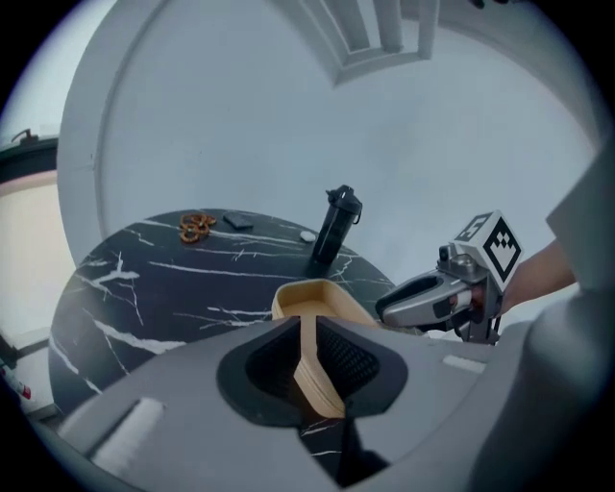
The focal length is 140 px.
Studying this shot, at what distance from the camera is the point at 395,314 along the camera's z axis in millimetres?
141

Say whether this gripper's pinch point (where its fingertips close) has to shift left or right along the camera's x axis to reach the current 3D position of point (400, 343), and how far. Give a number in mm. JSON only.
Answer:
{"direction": "right", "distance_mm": 38}

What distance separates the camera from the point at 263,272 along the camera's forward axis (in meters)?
0.293

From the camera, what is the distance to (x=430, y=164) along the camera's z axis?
540 mm

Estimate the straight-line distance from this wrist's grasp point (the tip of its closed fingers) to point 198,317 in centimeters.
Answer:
16.5

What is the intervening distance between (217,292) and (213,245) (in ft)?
0.492

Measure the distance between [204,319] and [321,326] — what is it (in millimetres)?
165

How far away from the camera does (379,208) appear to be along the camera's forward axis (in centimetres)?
71.7

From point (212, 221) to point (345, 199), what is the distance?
1.285ft

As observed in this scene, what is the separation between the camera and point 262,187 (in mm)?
661

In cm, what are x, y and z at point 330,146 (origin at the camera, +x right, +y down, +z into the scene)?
(13.7, -58.8, 75.6)

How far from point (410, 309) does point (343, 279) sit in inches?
9.75

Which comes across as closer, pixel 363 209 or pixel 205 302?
pixel 205 302

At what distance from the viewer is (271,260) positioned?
0.339 meters

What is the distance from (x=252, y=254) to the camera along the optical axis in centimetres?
33.6

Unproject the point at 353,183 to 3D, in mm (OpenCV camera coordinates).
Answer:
(257, -350, 750)

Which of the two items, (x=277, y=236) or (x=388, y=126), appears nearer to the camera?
(x=277, y=236)

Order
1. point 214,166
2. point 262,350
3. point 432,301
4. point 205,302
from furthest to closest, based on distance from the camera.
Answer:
1. point 214,166
2. point 205,302
3. point 432,301
4. point 262,350

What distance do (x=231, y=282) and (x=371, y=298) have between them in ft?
1.045

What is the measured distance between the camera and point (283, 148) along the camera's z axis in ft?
2.076

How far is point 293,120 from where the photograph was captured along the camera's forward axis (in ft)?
1.886

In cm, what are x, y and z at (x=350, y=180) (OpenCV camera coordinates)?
(24.3, -36.8, 75.4)

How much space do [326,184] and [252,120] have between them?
0.519m

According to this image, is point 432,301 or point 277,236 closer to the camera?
point 432,301

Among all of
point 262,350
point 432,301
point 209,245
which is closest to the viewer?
point 262,350

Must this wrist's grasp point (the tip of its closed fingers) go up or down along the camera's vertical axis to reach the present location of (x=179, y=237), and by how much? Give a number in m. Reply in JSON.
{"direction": "up", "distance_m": 0.072}

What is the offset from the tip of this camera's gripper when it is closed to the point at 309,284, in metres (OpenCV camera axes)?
(-0.003, 0.006, 0.106)
